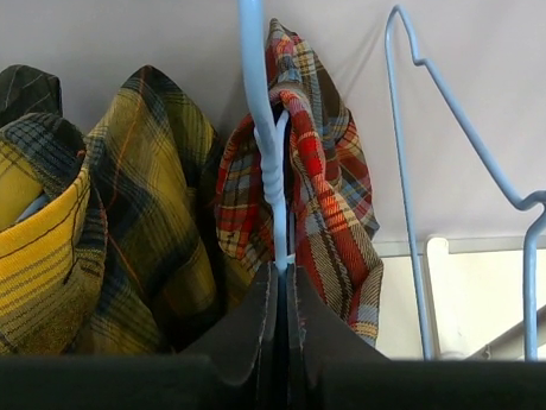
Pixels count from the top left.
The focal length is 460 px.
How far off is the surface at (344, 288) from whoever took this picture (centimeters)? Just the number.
18.3
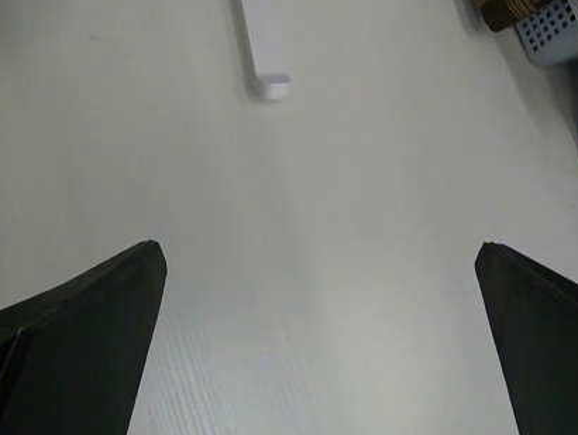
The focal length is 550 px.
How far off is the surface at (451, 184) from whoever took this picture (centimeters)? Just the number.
53.7
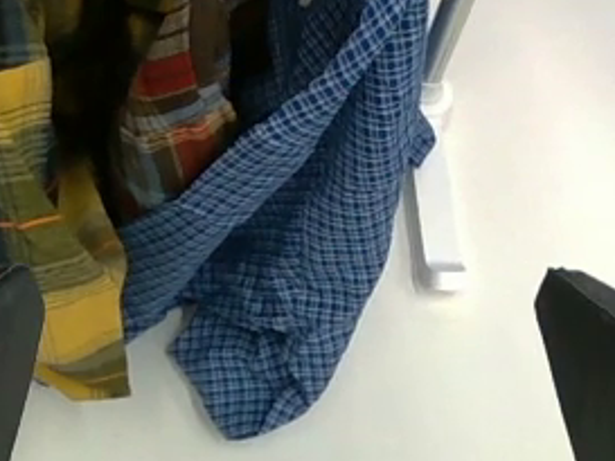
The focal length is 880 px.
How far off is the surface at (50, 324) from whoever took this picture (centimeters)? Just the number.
37.8
